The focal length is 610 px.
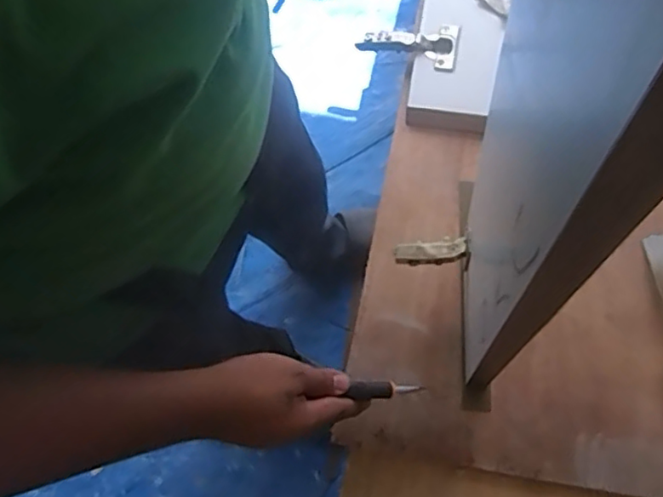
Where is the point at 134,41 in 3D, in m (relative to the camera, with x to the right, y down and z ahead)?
(-0.081, -0.087, 0.265)

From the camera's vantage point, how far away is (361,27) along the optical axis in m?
1.492

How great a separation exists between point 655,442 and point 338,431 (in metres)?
0.303

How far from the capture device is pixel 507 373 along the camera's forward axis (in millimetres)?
596

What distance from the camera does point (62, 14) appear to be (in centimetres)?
24.2

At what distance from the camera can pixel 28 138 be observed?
24.8 cm

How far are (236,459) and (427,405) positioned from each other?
725 mm

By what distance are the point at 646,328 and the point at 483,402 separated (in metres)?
0.179

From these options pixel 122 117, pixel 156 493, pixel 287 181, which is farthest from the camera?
pixel 156 493

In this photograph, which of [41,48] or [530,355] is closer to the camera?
[41,48]

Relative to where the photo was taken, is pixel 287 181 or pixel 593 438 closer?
pixel 593 438

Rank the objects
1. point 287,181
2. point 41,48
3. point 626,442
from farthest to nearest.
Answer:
point 287,181 → point 626,442 → point 41,48

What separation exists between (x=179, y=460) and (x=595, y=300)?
914 mm

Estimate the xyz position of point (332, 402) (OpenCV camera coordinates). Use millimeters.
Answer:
(2, 131, 527)

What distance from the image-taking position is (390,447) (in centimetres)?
58.4

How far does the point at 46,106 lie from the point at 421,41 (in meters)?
0.533

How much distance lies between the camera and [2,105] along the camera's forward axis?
0.772 ft

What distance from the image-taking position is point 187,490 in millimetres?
1205

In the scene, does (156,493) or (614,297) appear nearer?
(614,297)

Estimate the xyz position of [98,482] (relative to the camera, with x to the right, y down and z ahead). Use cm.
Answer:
(-43.0, 43.9, 122.1)

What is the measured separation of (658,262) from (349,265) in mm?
699

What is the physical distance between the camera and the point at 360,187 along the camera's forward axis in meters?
1.326

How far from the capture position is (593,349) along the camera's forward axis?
22.88 inches
